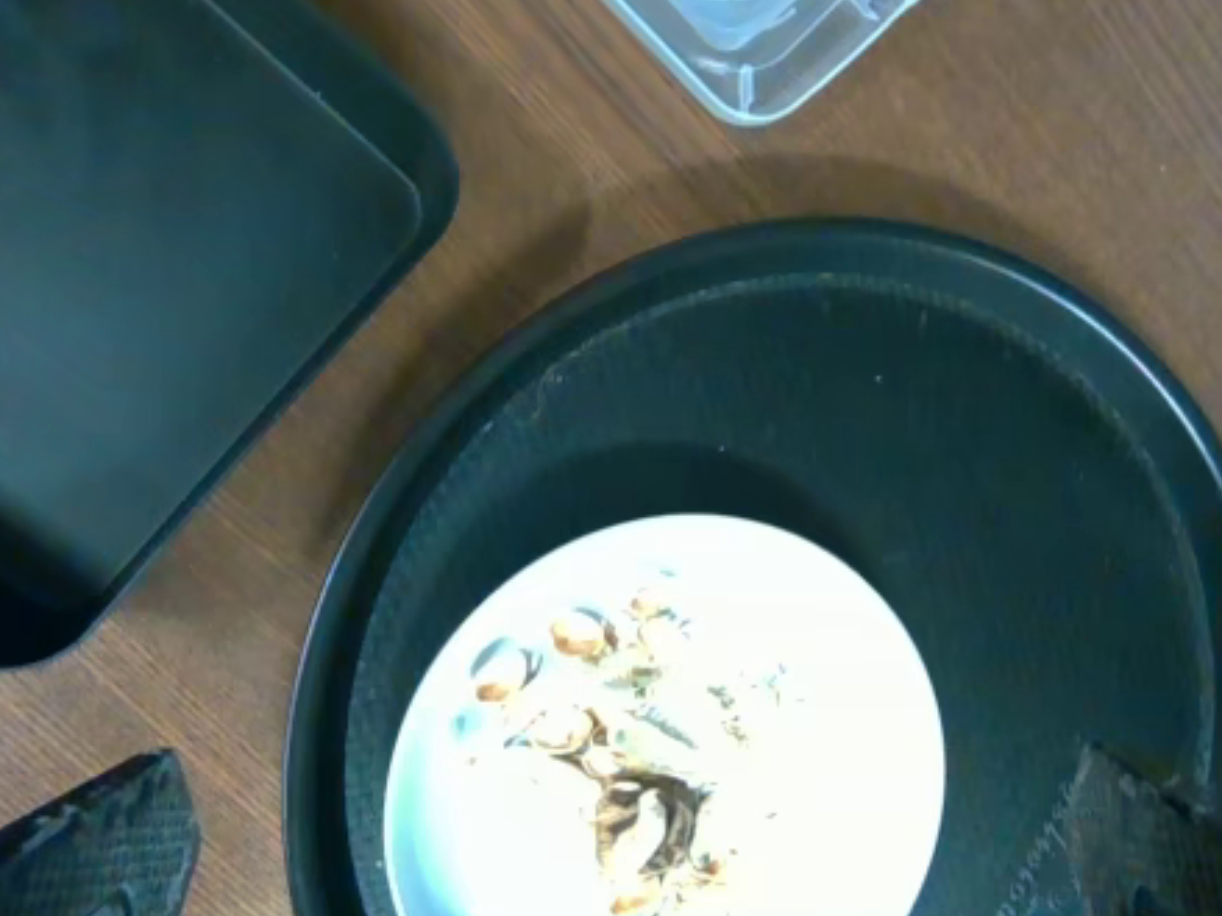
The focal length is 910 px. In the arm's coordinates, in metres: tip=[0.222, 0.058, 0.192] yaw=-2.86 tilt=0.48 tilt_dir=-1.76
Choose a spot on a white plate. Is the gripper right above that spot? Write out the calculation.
White plate: pixel (491, 881)
Going straight down, the gripper lands at: (490, 560)
Offset right in the picture: about 0.000 m
Offset up in the picture: about -0.105 m
Picture right, in the arm's axes = (cos(yaw), sin(yaw)) = (cos(-2.86), sin(-2.86)) = (-0.961, -0.278)
Picture up, in the arm's axes = (-sin(yaw), cos(yaw)) = (0.278, -0.961)
Move = offset right * picture right + offset up * picture up = 0.000 * (-0.961, -0.278) + (-0.105) * (0.278, -0.961) = (-0.029, 0.101) m
New position = tip + move = (0.222, 0.058) + (-0.029, 0.101) = (0.193, 0.159) m
Length of the move = sqrt((-0.029)^2 + 0.101^2) = 0.105 m
Lined up (within 0.02 m)? 0.105 >= 0.02, so no
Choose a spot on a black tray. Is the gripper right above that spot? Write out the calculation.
Black tray: pixel (101, 182)
Going straight down, the gripper lands at: (490, 560)
Offset right in the picture: about -0.113 m
Offset up in the picture: about 0.113 m
Picture right, in the arm's axes = (cos(yaw), sin(yaw)) = (cos(-2.86), sin(-2.86)) = (-0.961, -0.278)
Picture up, in the arm's axes = (-sin(yaw), cos(yaw)) = (0.278, -0.961)
Move = offset right * picture right + offset up * picture up = -0.113 * (-0.961, -0.278) + 0.113 * (0.278, -0.961) = (0.140, -0.077) m
New position = tip + move = (0.222, 0.058) + (0.140, -0.077) = (0.362, -0.019) m
Length of the move = sqrt(0.140^2 + (-0.077)^2) = 0.160 m
Lined up (within 0.02 m)? 0.160 >= 0.02, so no
